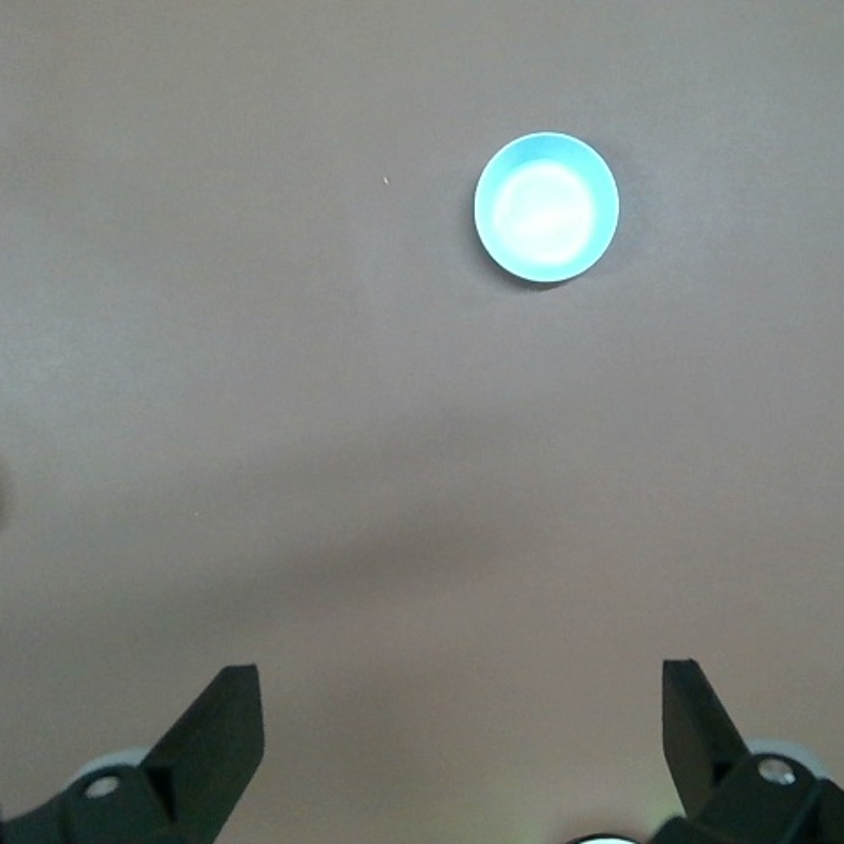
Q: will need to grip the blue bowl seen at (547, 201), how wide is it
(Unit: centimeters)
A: 12.1
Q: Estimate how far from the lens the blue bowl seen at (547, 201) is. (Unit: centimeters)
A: 59.9
